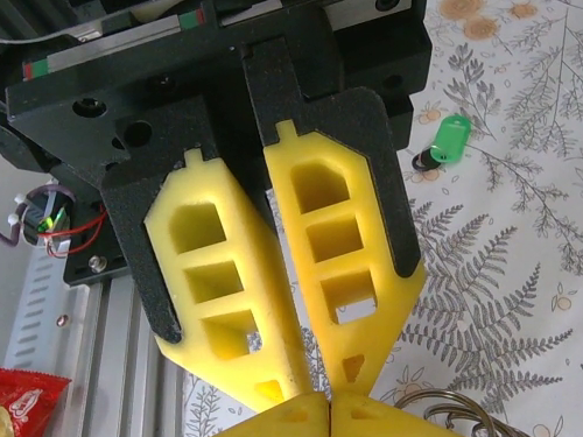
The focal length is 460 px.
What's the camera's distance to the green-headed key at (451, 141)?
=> 32.7 cm.
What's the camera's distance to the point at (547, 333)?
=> 24.0 cm.
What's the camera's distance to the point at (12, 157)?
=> 35.0 cm.
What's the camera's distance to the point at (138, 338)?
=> 33.4 cm.
